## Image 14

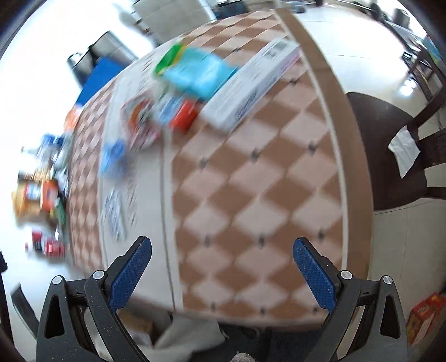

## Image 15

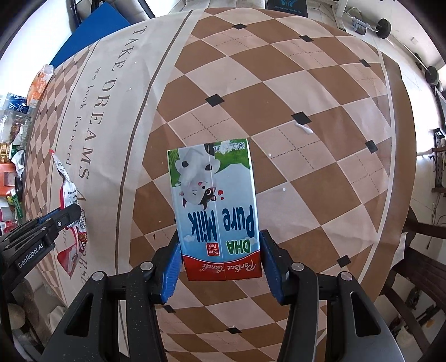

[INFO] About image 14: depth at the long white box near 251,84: 23.4 centimetres.
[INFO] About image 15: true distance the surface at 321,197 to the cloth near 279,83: 12.0 centimetres.
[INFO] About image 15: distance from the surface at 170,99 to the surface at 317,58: 18.0 centimetres.
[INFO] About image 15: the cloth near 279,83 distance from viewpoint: 14.6 centimetres.
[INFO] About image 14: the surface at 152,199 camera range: 32.7 centimetres.
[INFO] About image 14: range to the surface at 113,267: 6.9 centimetres.
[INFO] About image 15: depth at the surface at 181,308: 17.3 centimetres.
